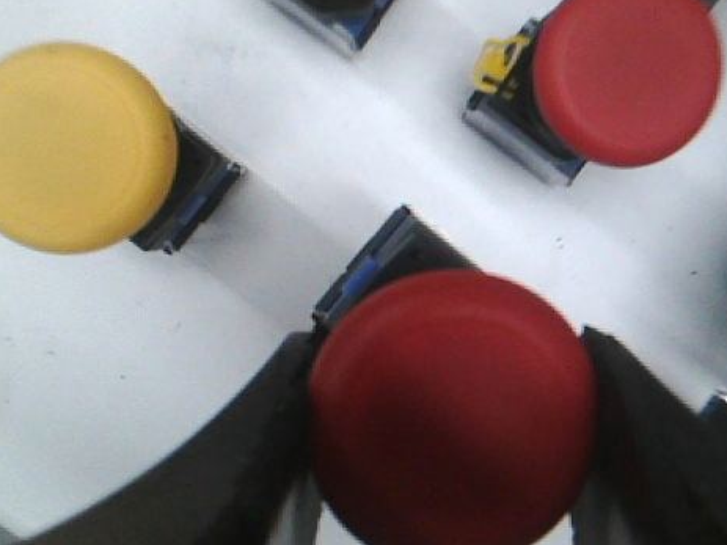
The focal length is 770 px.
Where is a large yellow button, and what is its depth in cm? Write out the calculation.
Location: (66, 134)
Opposite edges: (66, 44), (66, 252)
Span in the image = 252 - 44 = 208 px
Actual span ~ 3.8 cm
Depth = focal length * actual span / span in the image = 770 * 3.8 / 208 = 14.1 cm
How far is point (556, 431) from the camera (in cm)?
10.6
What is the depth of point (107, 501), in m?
0.074
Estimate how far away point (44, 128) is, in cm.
14.0
